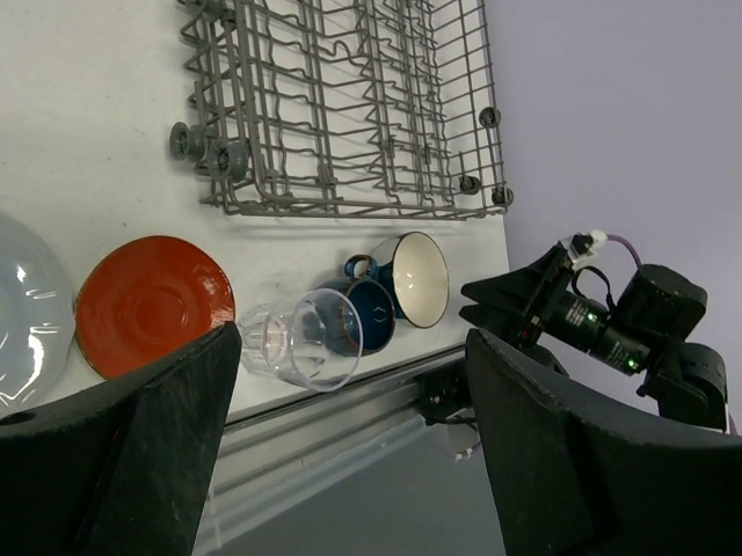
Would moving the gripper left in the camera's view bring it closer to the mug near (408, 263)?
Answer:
No
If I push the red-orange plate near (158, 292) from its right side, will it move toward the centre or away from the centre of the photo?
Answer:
Away from the centre
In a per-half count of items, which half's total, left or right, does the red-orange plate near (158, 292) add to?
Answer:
Left
